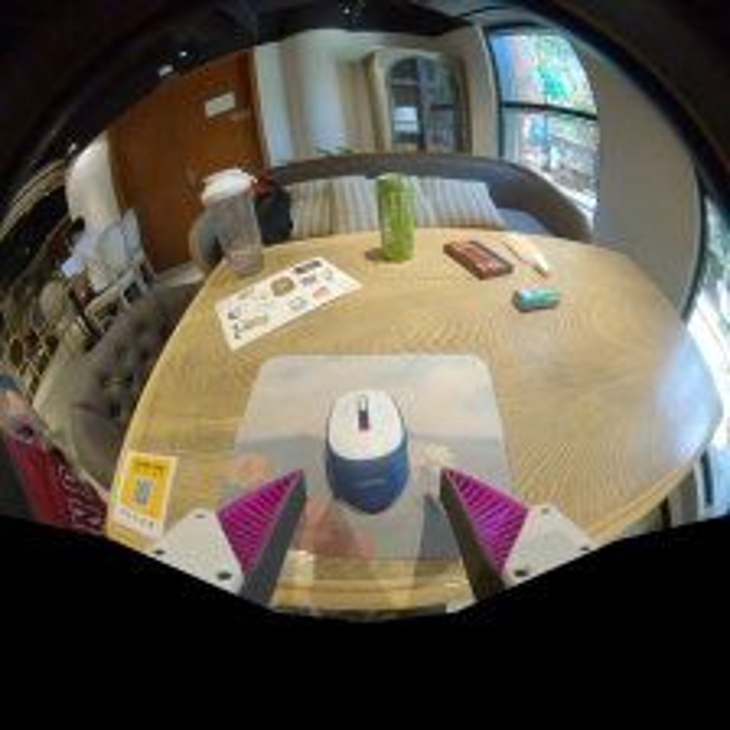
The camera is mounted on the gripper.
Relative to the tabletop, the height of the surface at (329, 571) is 0.0 cm.
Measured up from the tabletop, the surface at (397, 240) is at 3.8 cm.
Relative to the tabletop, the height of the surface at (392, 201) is 11.0 cm.
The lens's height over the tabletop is 23.2 cm.
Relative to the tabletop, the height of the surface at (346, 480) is 3.2 cm.
